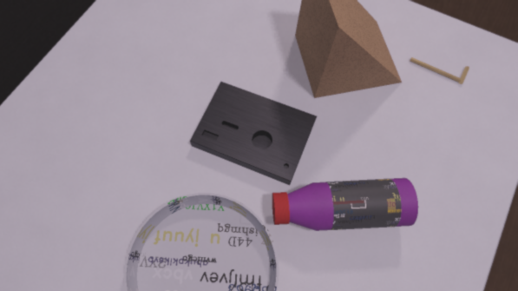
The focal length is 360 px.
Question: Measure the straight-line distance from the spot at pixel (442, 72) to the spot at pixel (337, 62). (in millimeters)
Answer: ~151 mm

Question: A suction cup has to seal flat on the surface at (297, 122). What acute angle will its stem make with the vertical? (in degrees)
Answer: ~0 deg

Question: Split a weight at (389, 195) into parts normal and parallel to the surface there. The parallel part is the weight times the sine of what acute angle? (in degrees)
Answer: ~3 deg

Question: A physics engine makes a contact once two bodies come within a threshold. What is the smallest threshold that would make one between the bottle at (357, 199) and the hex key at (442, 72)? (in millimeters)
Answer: ~151 mm

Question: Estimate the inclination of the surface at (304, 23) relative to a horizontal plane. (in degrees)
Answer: ~90 deg

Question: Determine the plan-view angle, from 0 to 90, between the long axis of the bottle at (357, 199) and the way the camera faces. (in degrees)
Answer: ~82 deg

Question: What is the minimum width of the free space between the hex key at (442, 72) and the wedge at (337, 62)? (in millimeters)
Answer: ~18 mm

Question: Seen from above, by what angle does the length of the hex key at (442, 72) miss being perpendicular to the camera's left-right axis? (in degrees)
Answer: ~65 deg

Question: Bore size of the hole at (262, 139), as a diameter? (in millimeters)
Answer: ~21 mm

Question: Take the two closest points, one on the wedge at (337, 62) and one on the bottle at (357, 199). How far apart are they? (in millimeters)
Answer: ~105 mm

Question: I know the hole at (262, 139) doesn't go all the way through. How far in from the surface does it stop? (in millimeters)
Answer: ~13 mm

